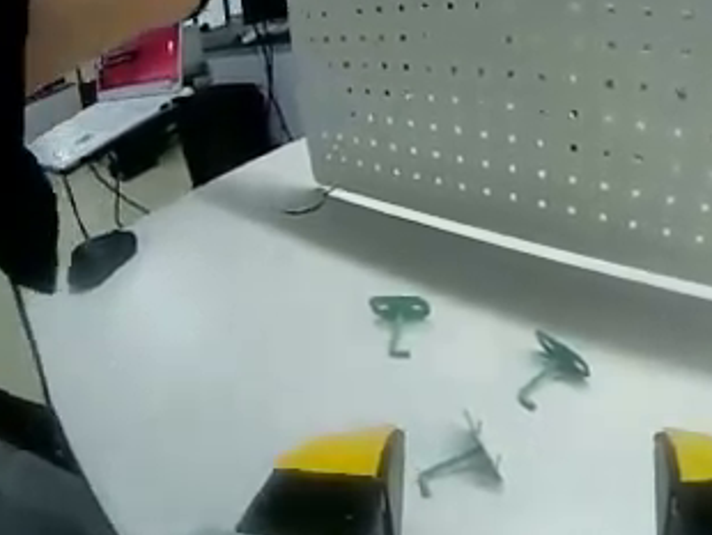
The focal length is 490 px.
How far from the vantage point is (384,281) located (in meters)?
0.402

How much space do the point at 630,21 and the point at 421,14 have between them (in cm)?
17.2

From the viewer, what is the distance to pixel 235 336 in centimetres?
38.1

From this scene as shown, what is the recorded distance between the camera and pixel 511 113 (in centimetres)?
33.9

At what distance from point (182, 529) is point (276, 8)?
285.2cm

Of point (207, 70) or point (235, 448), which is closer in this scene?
point (235, 448)

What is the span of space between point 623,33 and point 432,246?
0.245 metres

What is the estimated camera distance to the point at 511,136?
349mm

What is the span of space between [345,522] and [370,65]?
408 millimetres

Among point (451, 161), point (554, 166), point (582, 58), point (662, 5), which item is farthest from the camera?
point (451, 161)

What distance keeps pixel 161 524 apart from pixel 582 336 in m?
0.298

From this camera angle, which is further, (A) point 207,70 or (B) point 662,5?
(A) point 207,70

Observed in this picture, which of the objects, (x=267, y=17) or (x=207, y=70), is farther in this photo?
(x=207, y=70)

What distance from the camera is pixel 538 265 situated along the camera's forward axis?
0.375 meters

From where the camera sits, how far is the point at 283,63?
2.434m

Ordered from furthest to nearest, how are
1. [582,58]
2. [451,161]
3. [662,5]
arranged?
[451,161], [582,58], [662,5]

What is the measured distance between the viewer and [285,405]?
0.310 meters

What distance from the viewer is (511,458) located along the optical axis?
0.239m

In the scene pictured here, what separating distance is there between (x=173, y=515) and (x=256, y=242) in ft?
0.999

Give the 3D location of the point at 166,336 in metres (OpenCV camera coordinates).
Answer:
(-0.168, 0.061, 0.397)

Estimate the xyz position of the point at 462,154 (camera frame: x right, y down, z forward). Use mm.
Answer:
(88, -94, 393)

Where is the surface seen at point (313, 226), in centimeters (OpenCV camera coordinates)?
(-4.5, -4.2, 51.1)

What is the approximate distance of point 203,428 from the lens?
1.000 ft
